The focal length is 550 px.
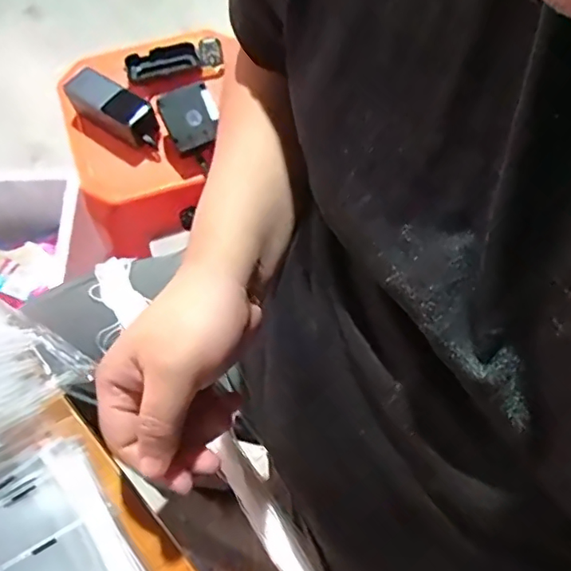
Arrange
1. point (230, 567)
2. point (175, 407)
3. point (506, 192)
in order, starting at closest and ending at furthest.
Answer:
point (506, 192), point (175, 407), point (230, 567)

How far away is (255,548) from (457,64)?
0.983 m

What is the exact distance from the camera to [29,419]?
38.2cm

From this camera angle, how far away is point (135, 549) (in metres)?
0.356

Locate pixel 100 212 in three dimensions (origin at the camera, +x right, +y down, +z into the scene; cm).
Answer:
(-26.5, -10.3, 82.2)

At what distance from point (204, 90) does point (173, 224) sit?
202 millimetres

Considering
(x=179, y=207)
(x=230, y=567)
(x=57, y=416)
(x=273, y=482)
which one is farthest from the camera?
(x=230, y=567)

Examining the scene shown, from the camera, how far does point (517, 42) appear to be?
19.7 centimetres

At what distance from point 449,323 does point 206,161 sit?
1.997 ft

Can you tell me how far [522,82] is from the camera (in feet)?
0.654

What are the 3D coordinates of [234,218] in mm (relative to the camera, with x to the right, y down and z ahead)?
(-33, -43, 371)

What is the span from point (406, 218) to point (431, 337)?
0.058 metres

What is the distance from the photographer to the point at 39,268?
3.922 feet

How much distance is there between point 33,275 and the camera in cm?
119.8

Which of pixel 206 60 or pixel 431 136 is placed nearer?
pixel 431 136

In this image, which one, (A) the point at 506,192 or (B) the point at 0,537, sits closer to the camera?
(A) the point at 506,192

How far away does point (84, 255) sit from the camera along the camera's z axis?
1112 mm

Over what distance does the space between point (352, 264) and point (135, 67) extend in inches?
28.00

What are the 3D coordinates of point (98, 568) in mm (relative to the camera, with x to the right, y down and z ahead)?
(-118, 180, 349)

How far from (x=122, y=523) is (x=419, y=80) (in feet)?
1.051

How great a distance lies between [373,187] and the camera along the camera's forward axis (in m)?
0.269

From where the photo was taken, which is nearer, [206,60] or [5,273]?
[206,60]

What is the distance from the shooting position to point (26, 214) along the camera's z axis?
1.286 metres
